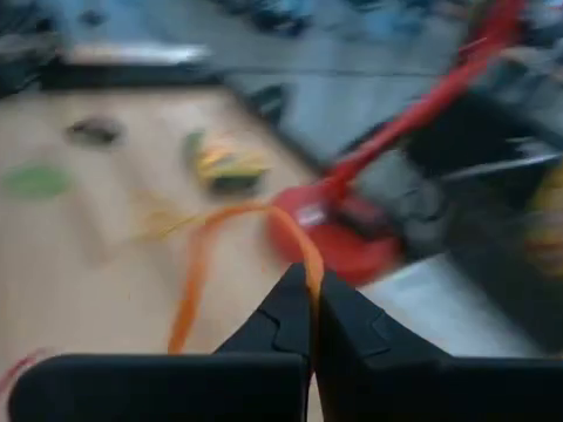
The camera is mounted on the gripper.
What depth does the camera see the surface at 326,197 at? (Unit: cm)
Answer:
Approximately 41.3 centimeters.
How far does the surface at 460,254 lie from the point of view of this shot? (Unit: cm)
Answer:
That's 22.1 centimeters.
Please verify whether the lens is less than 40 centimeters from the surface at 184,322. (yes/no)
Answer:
Yes
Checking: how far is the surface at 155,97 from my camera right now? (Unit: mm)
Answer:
599 millimeters, roughly.
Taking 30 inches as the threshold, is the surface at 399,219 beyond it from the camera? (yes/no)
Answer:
No
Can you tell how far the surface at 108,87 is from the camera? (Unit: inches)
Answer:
The surface at 108,87 sits about 22.9 inches away.
